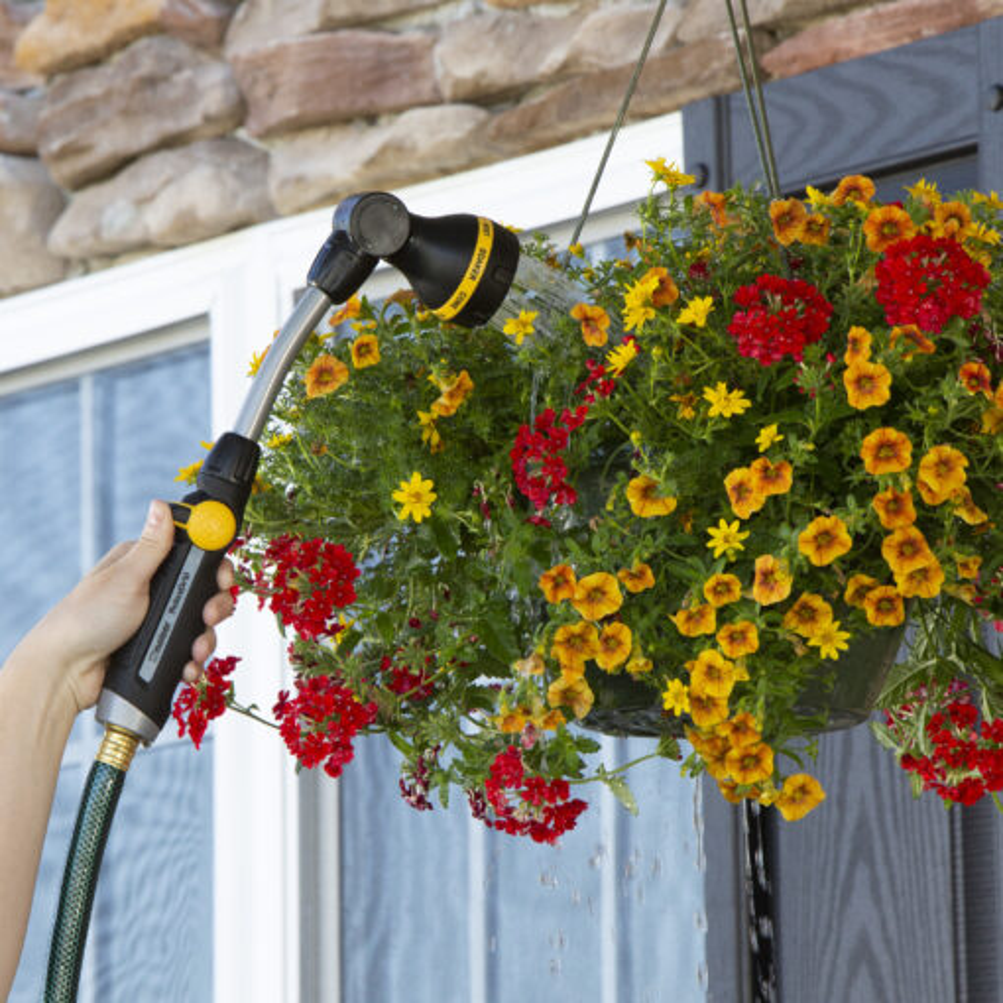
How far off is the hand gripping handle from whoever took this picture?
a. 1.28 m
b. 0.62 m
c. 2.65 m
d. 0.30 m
a

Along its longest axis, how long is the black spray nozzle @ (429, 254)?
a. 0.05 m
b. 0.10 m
b

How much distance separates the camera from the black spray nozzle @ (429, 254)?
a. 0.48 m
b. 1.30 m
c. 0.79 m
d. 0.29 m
b

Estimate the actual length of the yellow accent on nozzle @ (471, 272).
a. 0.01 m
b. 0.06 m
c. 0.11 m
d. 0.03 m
b

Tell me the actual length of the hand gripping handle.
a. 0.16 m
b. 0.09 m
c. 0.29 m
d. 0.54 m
a

